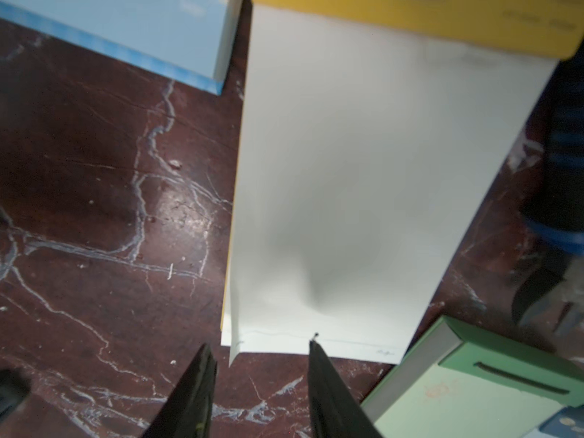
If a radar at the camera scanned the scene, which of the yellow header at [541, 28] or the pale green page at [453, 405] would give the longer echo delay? the pale green page
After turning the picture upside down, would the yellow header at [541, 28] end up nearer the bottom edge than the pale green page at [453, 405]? yes
